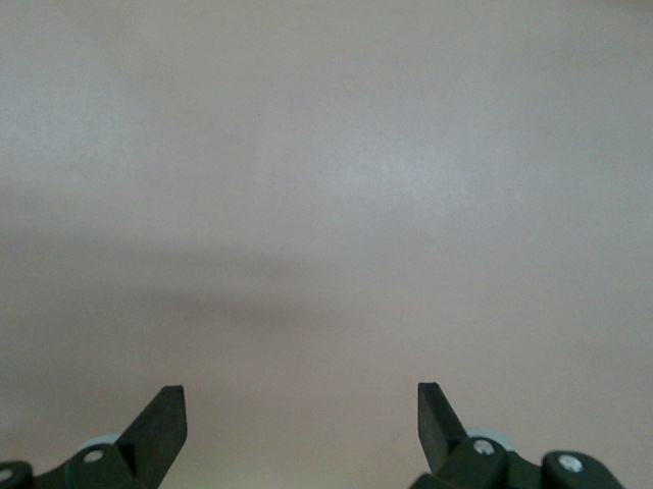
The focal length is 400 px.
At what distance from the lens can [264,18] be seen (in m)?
0.60

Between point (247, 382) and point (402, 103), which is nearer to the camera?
point (402, 103)

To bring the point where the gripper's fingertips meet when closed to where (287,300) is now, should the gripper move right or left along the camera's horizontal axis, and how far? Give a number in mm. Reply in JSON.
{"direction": "left", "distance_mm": 57}

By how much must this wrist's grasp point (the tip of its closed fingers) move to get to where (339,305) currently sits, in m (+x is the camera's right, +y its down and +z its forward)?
(0.027, 0.036, 0.478)

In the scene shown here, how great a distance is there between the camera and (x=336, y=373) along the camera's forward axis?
2.144ft

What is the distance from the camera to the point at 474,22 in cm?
59.1

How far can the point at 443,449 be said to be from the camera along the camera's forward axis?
0.12 m

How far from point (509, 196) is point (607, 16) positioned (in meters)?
0.30

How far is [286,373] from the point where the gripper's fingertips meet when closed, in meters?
0.52

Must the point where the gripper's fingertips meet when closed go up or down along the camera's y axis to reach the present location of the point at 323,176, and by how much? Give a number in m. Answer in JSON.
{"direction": "up", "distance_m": 0.169}

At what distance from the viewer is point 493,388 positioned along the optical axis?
25.66 inches

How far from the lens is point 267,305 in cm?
64.4

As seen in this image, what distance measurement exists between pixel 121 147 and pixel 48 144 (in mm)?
119

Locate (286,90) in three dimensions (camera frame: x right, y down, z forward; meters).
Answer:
(-0.066, -0.241, 0.607)

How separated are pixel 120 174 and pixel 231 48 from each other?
264 mm

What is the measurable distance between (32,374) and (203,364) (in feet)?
0.97

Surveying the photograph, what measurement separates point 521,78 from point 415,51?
6.61 inches

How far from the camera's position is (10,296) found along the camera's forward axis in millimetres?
649

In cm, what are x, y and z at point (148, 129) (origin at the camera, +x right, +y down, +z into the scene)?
(-28.4, -18.3, 61.7)

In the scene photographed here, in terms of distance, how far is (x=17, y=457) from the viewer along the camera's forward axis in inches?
26.67

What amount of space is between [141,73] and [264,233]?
1.027ft

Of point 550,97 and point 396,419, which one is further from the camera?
point 396,419

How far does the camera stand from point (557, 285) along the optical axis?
0.63 m

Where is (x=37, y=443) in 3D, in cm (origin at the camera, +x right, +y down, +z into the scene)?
(-50.4, 34.2, 67.6)

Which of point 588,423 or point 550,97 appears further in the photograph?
point 588,423
